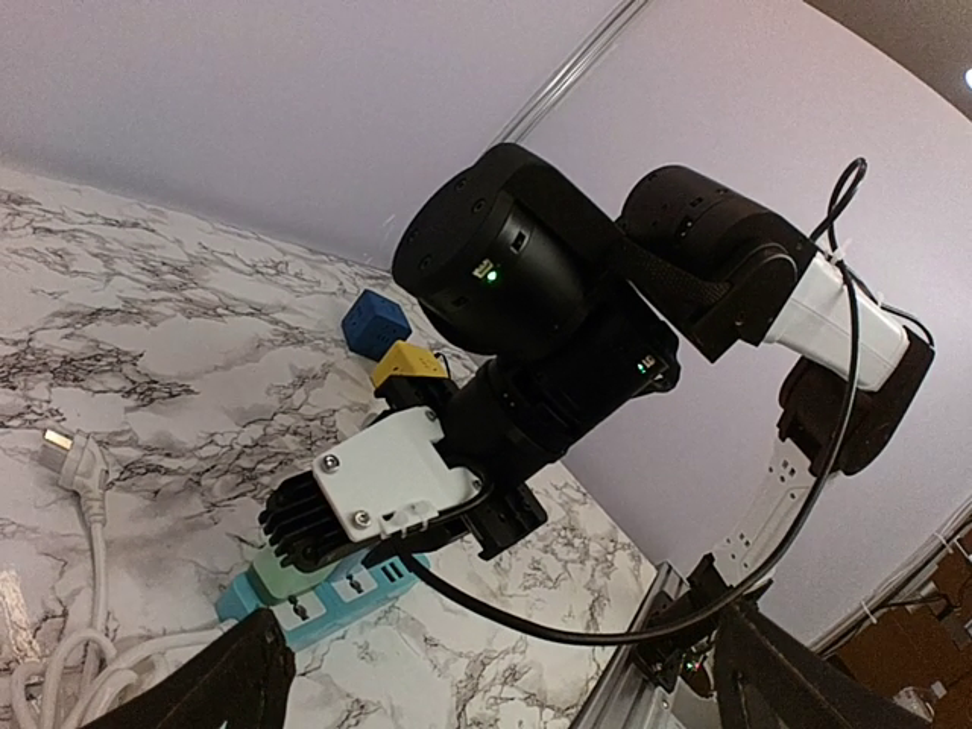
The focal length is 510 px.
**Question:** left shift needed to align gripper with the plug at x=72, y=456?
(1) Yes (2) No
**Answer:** (1) Yes

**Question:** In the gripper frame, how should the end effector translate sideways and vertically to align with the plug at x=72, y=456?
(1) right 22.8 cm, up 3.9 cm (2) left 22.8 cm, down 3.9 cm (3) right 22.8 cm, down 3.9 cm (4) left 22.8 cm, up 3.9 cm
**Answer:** (2) left 22.8 cm, down 3.9 cm

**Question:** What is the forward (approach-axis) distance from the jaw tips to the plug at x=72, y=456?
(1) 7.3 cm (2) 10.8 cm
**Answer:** (2) 10.8 cm

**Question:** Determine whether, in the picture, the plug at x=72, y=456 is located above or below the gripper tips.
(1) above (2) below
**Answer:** (1) above

